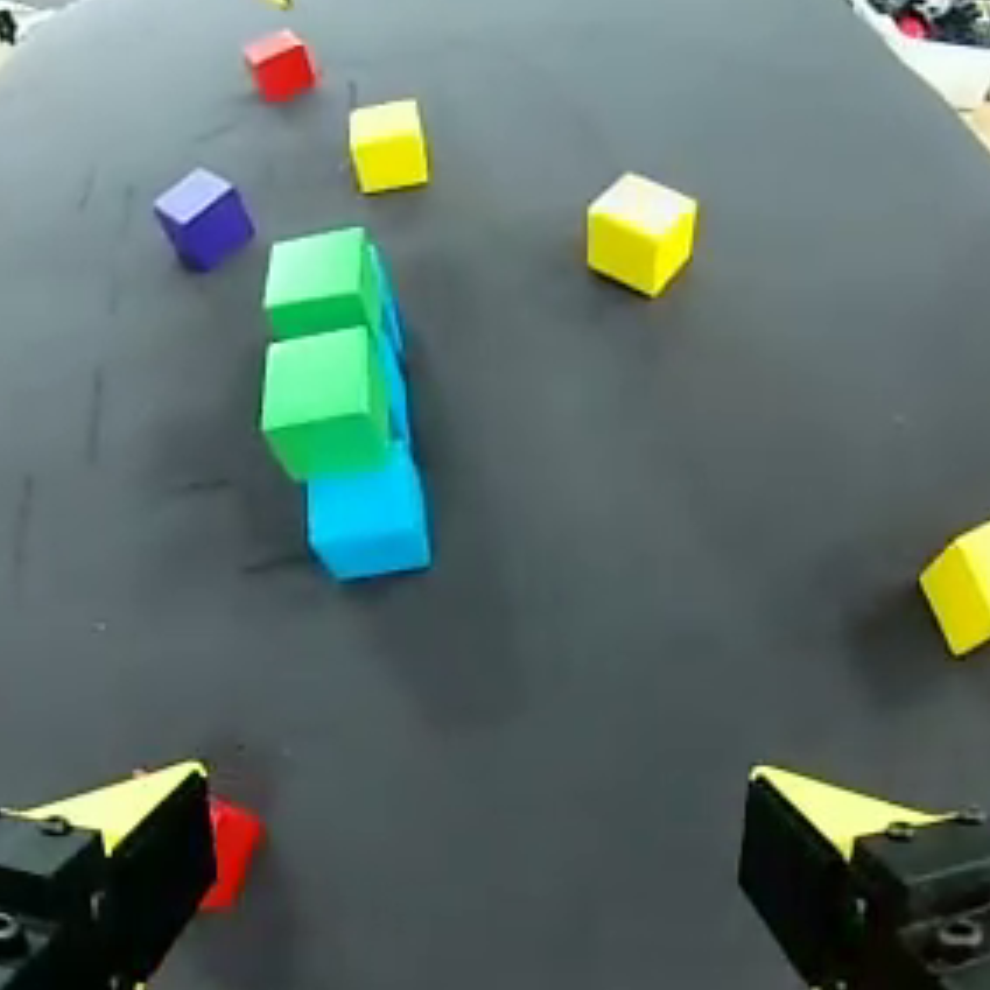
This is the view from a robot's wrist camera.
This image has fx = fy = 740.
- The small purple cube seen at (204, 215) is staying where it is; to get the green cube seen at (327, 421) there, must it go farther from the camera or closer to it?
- Farther.
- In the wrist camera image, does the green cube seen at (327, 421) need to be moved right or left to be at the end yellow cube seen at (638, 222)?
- Right.
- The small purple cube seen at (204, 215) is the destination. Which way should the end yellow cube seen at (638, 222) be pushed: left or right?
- Left.
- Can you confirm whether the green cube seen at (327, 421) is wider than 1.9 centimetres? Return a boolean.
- True
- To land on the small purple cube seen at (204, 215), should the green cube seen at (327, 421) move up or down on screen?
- Up.
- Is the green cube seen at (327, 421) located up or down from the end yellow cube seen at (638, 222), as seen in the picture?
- Down.
